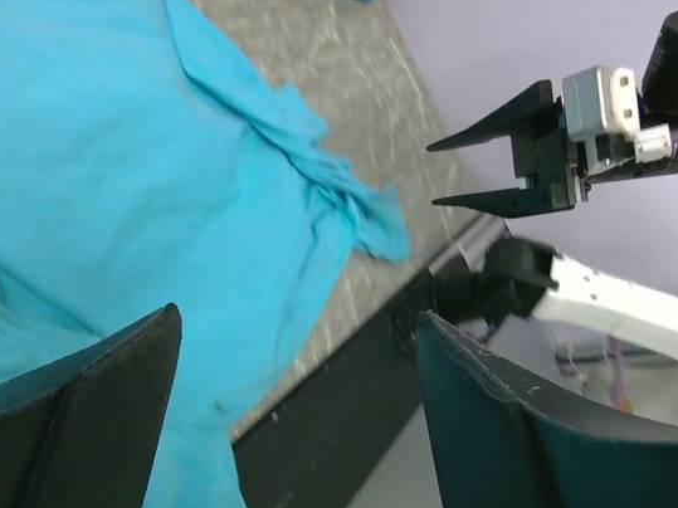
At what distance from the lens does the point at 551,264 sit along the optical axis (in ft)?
1.77

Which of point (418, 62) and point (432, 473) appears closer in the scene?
point (432, 473)

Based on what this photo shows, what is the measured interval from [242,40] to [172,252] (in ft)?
0.86

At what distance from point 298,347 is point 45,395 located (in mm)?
394

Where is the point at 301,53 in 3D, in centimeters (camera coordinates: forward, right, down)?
(59.5, -4.6, -24.2)

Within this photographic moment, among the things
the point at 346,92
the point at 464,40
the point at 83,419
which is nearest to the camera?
the point at 83,419

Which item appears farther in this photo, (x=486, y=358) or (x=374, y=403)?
(x=374, y=403)

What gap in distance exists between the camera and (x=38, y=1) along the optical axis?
37.4cm

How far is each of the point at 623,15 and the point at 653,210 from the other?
0.905 ft

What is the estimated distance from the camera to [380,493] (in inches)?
19.28

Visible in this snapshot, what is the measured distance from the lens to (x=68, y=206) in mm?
349

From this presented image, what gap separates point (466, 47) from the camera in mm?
776

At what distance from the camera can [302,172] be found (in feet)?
1.75

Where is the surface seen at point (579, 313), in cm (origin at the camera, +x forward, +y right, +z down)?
(52.8, 25.3, 6.3)

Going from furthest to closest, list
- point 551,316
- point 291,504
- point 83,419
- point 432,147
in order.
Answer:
point 551,316 → point 432,147 → point 291,504 → point 83,419

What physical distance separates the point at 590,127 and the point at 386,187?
1.144 feet

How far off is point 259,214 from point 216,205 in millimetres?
48

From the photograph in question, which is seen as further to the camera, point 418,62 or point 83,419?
point 418,62

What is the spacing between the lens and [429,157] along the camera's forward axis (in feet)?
2.45

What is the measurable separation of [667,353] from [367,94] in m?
0.47

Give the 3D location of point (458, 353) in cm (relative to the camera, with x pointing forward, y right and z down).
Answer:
(10.9, 2.6, 2.2)

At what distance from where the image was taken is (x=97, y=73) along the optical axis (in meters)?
0.39

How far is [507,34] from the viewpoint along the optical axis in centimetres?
74.1
